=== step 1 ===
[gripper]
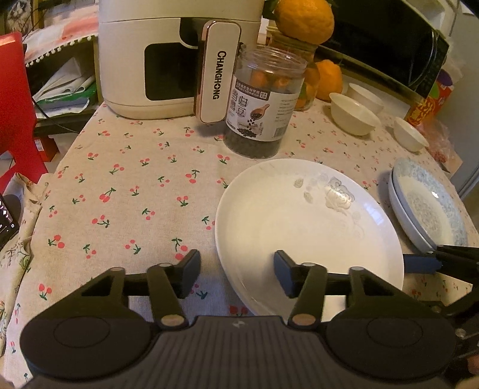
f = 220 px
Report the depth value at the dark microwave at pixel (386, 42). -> 348 mm.
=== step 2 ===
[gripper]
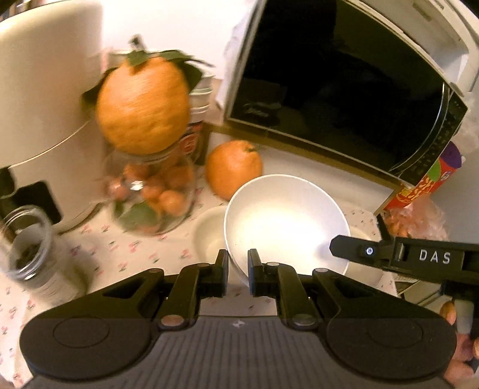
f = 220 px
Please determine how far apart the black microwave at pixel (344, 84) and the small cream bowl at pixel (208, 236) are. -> 299 mm.
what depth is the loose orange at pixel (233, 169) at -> 324 mm.
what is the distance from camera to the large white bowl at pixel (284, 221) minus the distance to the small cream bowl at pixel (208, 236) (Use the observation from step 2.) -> -99 mm.
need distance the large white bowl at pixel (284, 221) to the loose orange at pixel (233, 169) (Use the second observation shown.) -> 144 mm.
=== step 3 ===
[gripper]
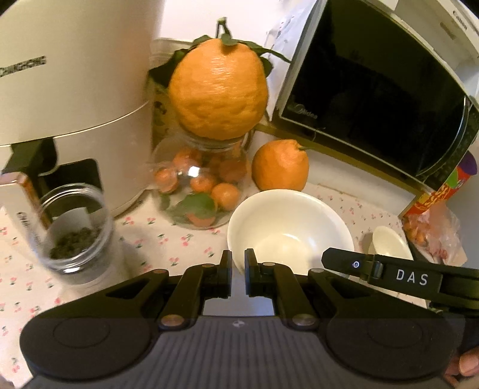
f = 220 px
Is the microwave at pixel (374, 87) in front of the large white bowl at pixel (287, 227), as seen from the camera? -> Nope.
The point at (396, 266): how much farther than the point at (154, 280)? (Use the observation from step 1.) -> 72 mm.
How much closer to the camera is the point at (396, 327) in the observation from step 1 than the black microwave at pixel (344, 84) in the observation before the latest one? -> 220 mm.
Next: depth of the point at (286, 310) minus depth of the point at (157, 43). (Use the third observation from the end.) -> -41 mm.
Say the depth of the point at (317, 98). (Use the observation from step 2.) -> 289 mm.
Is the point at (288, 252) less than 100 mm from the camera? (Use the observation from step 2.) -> Nope.
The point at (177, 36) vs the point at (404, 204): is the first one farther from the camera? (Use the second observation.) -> Nope.
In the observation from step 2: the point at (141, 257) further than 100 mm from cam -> Yep.
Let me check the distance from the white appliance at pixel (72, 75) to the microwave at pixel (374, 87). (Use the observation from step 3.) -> 382 mm.
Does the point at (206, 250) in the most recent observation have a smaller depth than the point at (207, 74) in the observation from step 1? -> Nope.
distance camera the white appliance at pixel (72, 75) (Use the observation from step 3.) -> 113 mm.
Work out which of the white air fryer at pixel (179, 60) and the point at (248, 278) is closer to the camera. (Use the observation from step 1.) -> The point at (248, 278).
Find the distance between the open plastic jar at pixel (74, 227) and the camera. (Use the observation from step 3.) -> 170 mm.
